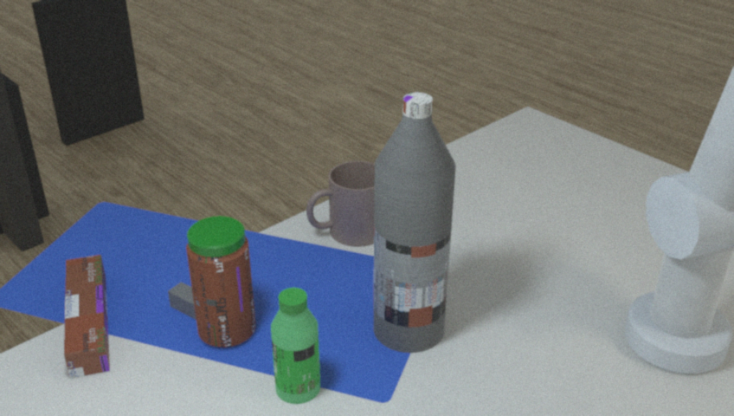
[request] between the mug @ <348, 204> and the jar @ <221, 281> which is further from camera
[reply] the mug
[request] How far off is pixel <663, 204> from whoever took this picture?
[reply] 0.904 metres
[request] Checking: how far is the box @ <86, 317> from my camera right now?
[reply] 0.988 metres
